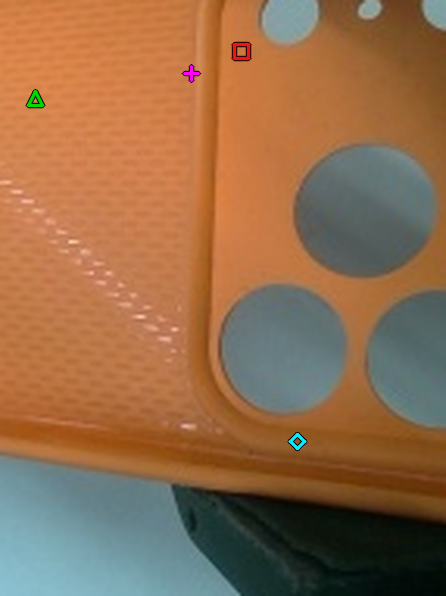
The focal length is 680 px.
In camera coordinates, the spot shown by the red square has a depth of 7.8 cm.
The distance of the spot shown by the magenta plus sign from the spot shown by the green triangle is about 2.2 cm.
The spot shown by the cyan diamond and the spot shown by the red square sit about 4.5 cm from each other.
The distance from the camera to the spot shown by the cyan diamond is 7.8 cm.
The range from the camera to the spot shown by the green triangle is 8.6 cm.
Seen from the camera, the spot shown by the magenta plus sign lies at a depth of 8.0 cm.
